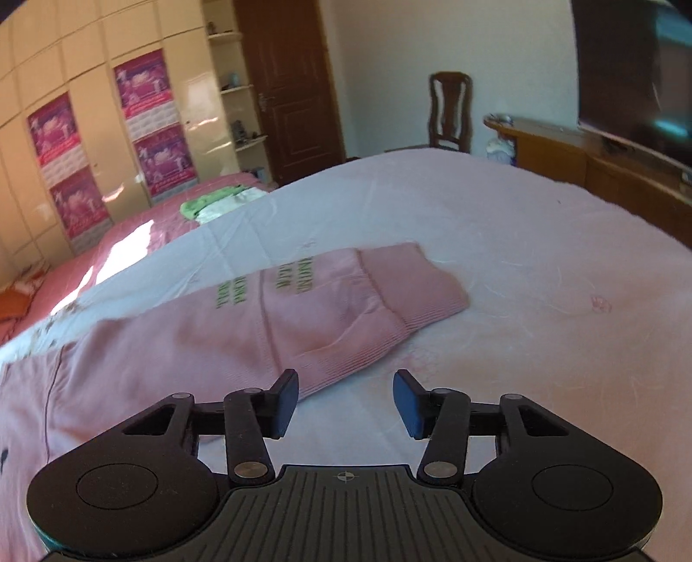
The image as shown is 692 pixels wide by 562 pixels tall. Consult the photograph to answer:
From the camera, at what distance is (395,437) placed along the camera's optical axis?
163mm

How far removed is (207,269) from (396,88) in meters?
2.64

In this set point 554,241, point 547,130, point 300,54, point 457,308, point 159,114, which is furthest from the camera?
point 300,54

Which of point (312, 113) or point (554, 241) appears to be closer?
point (554, 241)

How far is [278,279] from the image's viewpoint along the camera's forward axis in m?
0.29

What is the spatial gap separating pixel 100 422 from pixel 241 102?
9.584 ft

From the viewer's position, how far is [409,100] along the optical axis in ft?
7.29

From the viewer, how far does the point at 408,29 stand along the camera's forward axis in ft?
5.72

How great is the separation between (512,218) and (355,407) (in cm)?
25.3

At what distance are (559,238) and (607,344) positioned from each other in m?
0.13

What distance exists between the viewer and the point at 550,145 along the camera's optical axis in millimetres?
1175

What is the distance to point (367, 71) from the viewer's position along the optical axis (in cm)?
239.8

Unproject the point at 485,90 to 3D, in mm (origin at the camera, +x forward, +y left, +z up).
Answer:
(1606, -879, 1327)

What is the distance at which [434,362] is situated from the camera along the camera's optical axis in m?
0.20

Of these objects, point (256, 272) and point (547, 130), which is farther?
point (547, 130)

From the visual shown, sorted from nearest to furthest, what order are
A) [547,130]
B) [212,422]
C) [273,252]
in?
[212,422]
[273,252]
[547,130]

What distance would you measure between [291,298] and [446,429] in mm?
203

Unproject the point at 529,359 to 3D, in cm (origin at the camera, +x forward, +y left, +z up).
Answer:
(18.1, -11.6, -3.9)

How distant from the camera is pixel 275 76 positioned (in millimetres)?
2402

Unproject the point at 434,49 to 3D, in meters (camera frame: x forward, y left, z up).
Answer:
(1.710, -0.608, 1.749)

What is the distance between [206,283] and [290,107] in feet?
9.74

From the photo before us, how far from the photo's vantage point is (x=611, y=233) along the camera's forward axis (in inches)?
10.08

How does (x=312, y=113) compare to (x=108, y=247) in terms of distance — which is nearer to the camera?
(x=108, y=247)
